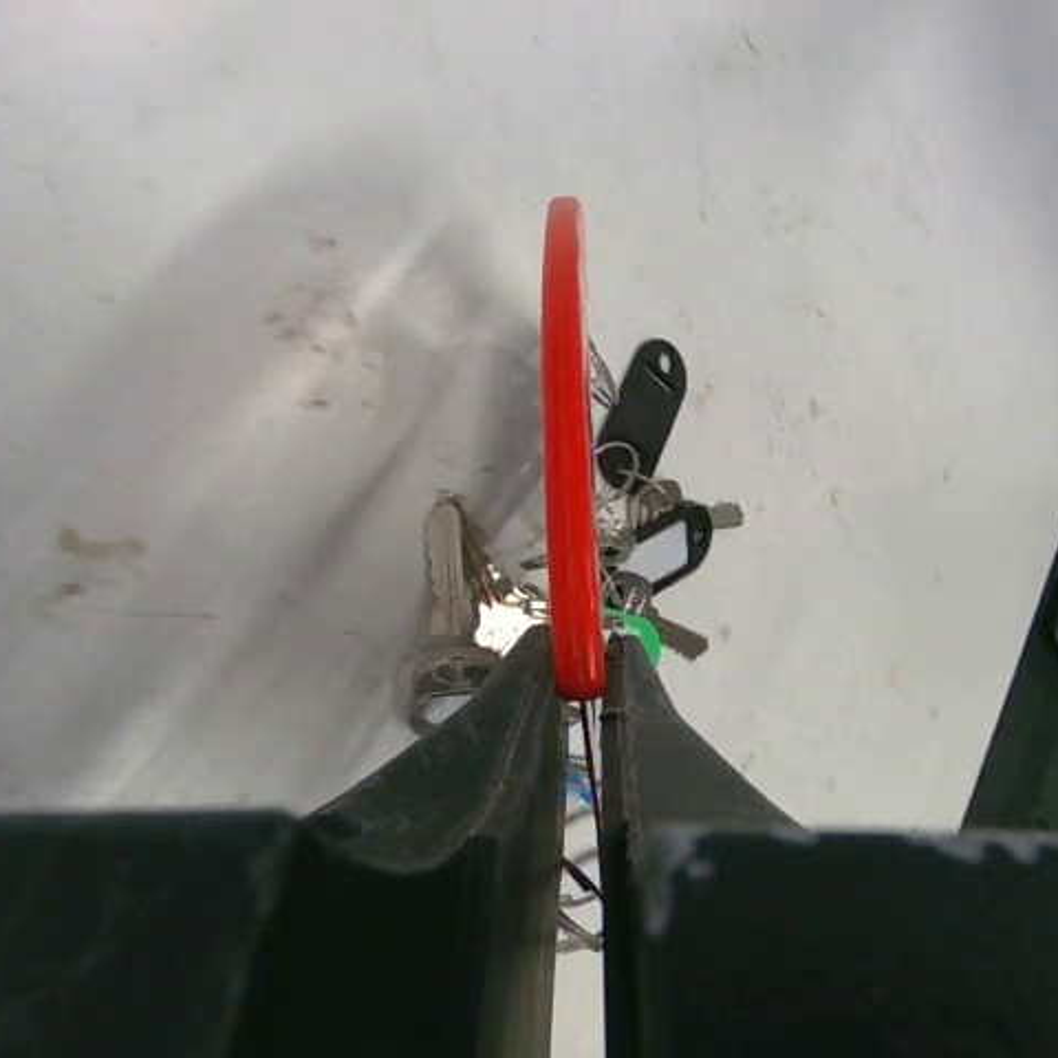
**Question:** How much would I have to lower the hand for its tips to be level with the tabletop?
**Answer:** 82 millimetres

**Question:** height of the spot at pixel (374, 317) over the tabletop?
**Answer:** 0 millimetres

